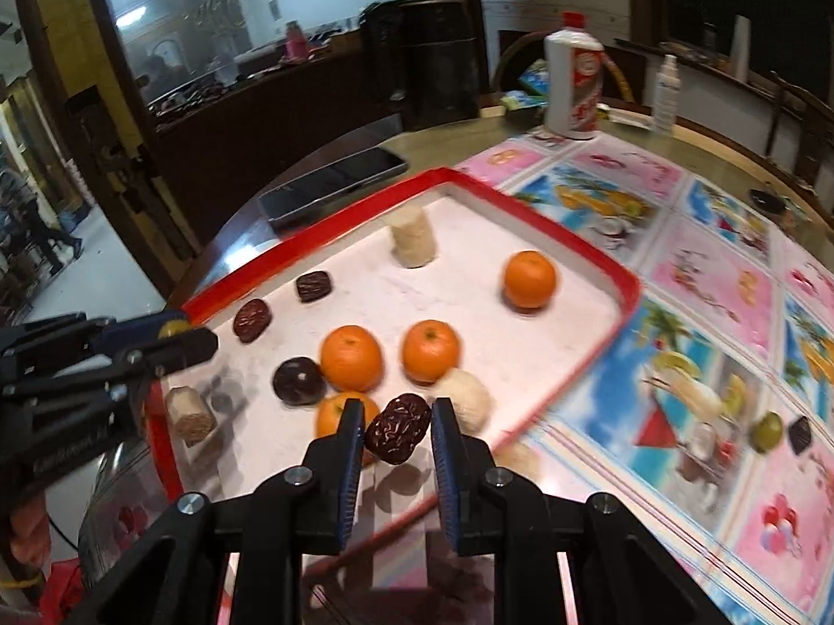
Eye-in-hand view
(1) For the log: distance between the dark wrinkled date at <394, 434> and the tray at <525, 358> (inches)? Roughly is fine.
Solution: 5 inches.
